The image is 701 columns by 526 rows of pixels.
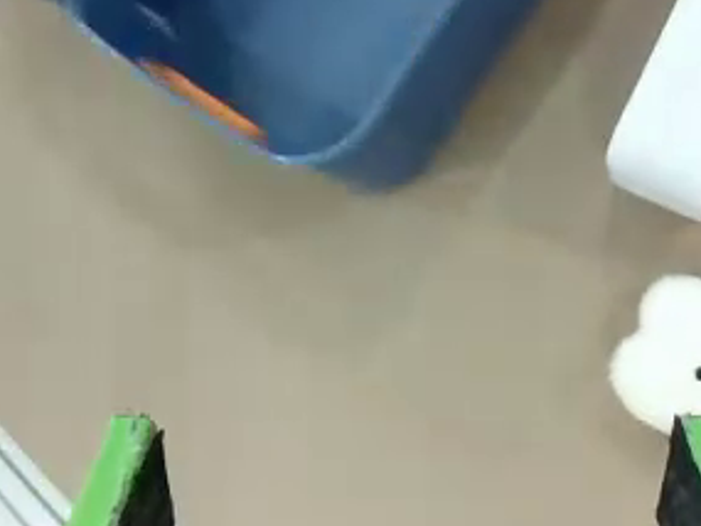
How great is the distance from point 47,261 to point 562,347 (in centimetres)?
31.0

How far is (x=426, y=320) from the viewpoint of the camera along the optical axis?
1.426 feet

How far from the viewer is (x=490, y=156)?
435 millimetres

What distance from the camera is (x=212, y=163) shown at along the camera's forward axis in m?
0.493

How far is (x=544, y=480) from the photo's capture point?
40.3 centimetres

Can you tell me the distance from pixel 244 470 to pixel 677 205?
10.07 inches

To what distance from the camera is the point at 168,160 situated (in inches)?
19.90

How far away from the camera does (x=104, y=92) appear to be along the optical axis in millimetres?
531

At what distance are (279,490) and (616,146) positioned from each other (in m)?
0.241

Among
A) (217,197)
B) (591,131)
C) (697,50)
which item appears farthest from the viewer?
(217,197)

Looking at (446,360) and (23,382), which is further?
(23,382)

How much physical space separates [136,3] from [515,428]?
0.306 m

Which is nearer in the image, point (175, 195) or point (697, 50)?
point (697, 50)

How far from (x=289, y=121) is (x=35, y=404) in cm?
23.1

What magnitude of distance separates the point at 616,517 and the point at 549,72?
21.8 centimetres

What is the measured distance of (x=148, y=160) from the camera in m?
0.510

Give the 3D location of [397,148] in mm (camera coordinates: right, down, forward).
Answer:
(21, -51, 399)

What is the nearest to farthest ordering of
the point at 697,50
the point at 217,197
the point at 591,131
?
the point at 697,50, the point at 591,131, the point at 217,197

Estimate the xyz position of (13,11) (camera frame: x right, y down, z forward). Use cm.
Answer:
(-23.7, -17.3, 57.6)

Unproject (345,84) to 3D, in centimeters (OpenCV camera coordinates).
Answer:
(-0.3, -9.3, 46.1)

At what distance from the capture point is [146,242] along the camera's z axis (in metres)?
0.502

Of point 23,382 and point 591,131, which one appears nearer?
point 591,131

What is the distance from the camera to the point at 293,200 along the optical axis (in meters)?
0.471
